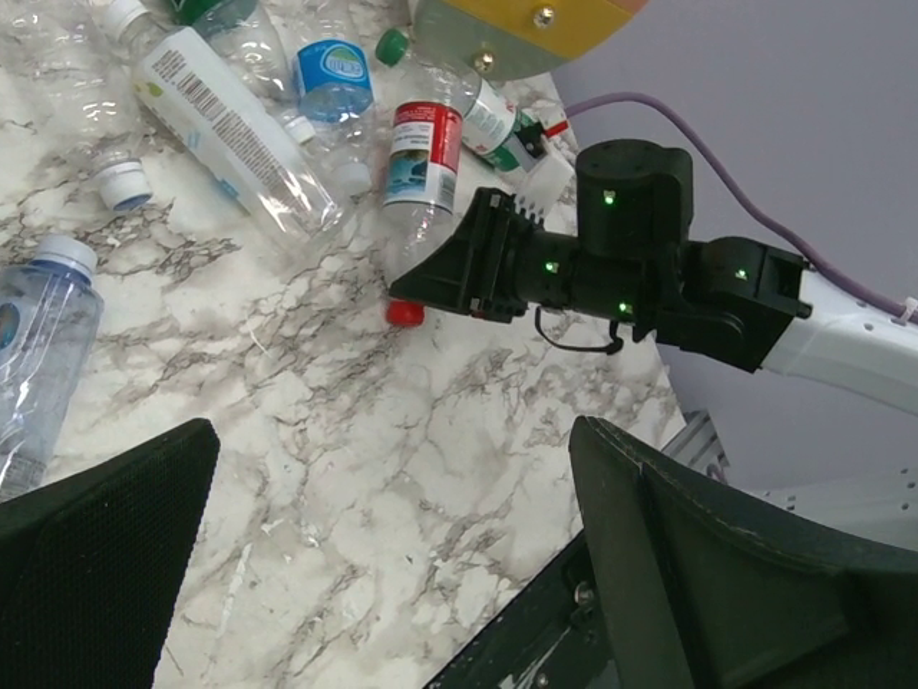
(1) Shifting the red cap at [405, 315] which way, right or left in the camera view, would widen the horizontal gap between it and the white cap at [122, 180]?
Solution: right
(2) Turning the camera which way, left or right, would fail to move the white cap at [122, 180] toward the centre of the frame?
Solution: right
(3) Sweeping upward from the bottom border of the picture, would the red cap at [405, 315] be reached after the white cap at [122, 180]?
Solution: no
